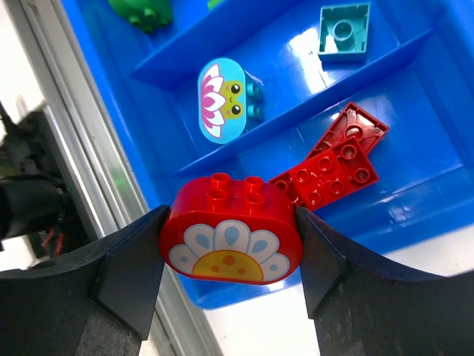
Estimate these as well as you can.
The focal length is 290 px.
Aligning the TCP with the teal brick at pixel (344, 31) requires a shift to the right.
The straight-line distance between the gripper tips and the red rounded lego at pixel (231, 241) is 28 mm.
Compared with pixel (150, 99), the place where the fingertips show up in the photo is lower.
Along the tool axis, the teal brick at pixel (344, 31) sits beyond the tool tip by 124 mm.
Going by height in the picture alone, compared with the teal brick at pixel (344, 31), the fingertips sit lower.
